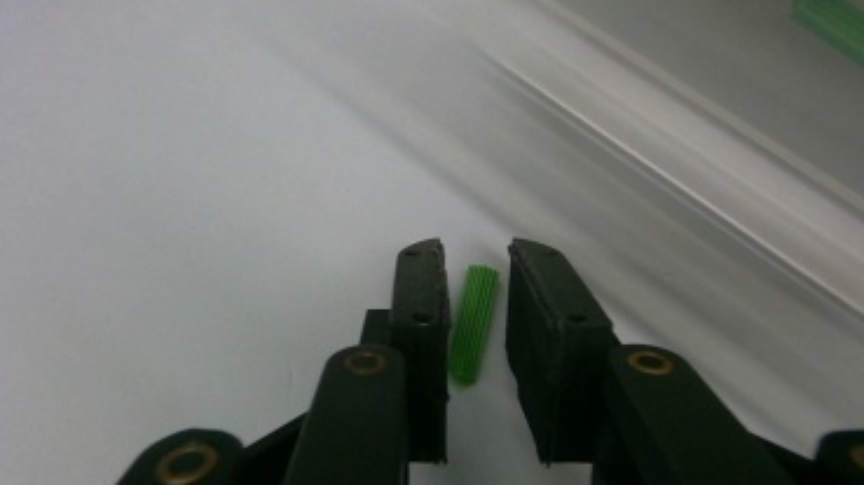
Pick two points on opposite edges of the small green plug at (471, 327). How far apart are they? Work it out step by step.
Real span: about 2.6 cm
Edge pixels: (459, 382), (485, 265)
Apparent span = sqrt((485 - 459)^2 + (382 - 265)^2) = 120 px
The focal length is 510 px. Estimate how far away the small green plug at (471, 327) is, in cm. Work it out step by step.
Depth = focal length * real span / apparent span = 510 * 2.6 / 120 = 11.1 cm
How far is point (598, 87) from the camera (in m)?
0.124
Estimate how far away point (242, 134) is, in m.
0.127
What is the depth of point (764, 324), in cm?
10.9
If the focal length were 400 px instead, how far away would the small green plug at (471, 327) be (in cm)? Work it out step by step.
Depth = focal length * real span / apparent span = 400 * 2.6 / 120 = 8.7 cm
